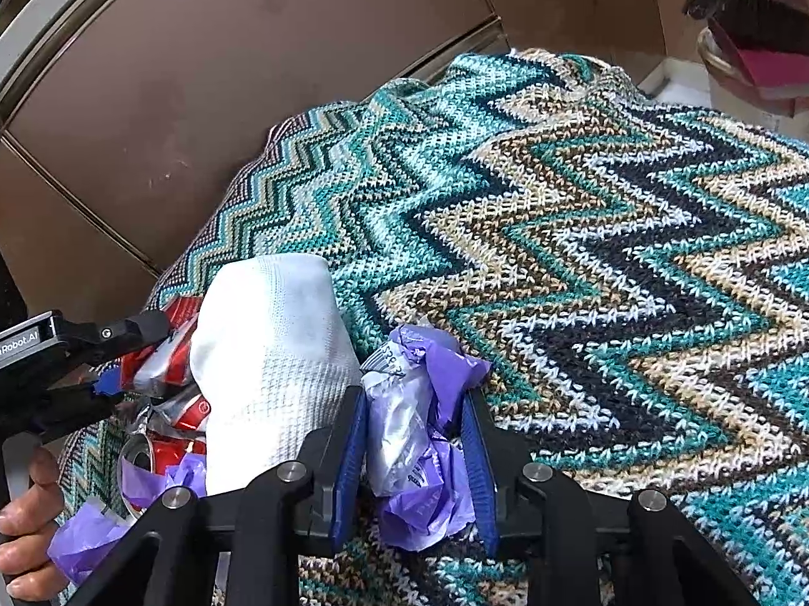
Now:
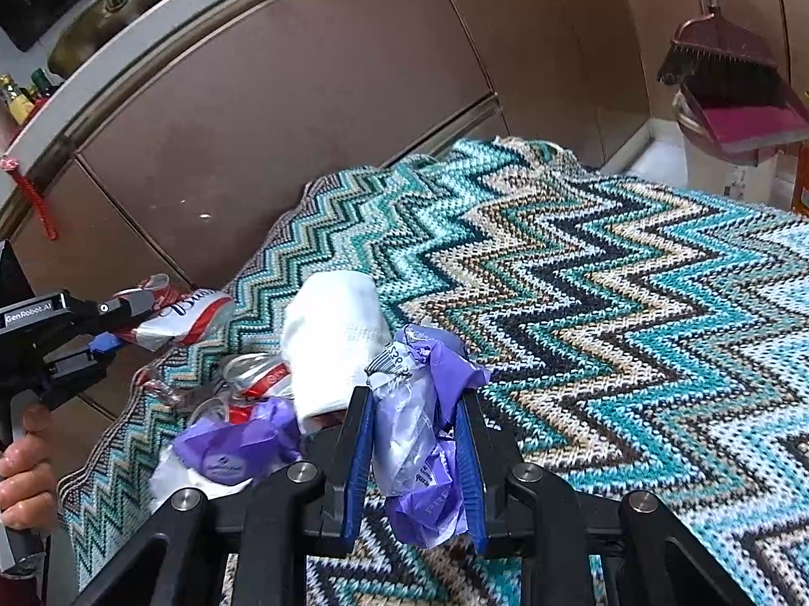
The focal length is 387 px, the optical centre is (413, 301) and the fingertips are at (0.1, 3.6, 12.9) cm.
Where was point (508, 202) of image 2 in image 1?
[541, 134]
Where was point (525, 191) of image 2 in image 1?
[566, 119]
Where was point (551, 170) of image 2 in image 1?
[601, 90]
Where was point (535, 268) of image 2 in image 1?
[592, 242]
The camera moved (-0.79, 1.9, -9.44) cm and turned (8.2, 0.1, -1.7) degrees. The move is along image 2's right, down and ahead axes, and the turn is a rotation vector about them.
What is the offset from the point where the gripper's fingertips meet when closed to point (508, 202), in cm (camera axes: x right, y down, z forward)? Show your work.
Same point in image 1: (541, 134)
Lens distortion: too large to triangulate
Depth ≈ 26.0 cm
Right of the camera ≈ 6.7 cm
Down from the camera ≈ -7.0 cm
From the fingertips = (right, down, depth) − fingertips = (6.7, -7.0, 26.0) − (0.1, 3.6, 12.9) = (6.6, -10.6, 13.1) cm
Between the fingers? no
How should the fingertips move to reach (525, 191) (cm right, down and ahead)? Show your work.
Same point in image 1: (566, 119)
Lens distortion: too large to triangulate
Depth ≈ 25.4 cm
Right of the camera ≈ 7.8 cm
Down from the camera ≈ -7.7 cm
From the fingertips = (right, down, depth) − fingertips = (7.8, -7.7, 25.4) − (0.1, 3.6, 12.9) = (7.7, -11.3, 12.5) cm
Between the fingers? no
